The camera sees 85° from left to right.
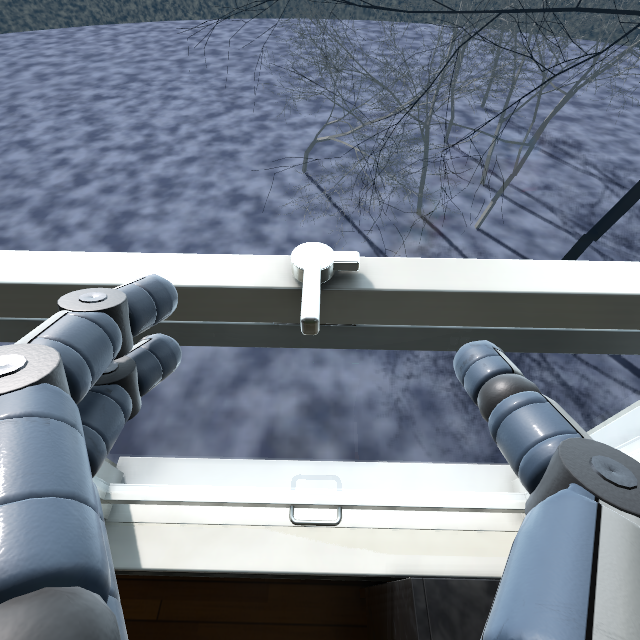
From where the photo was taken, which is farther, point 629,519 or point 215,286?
point 215,286

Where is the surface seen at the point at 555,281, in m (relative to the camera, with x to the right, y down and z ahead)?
(0.149, -0.024, 0.219)

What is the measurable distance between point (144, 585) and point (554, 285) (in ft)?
5.396

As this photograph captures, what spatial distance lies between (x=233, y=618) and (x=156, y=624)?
265 mm

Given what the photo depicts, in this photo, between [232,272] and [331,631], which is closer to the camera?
[232,272]

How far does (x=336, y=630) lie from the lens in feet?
3.904

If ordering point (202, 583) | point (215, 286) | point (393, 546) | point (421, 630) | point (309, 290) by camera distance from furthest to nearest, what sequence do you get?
point (202, 583) → point (393, 546) → point (421, 630) → point (215, 286) → point (309, 290)

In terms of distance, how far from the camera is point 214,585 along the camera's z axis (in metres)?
1.265

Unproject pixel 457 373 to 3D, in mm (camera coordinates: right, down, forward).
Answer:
(50, 19, 124)

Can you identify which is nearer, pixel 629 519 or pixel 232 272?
pixel 629 519

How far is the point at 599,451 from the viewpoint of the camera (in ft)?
0.255

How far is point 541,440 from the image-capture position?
0.084m

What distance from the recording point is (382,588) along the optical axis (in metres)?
0.813

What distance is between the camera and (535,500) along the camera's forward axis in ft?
0.264

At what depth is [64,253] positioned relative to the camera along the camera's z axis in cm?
23.2

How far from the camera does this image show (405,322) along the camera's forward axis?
0.237 metres

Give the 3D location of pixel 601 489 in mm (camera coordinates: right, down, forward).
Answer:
(55, 33, 68)

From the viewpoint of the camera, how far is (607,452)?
0.078 m

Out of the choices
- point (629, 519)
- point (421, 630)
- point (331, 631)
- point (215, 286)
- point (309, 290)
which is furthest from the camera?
point (331, 631)

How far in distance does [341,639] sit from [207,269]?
1.478 m

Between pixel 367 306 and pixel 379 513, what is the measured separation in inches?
30.49

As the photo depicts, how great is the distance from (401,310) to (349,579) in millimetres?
1411

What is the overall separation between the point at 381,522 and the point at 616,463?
871 millimetres
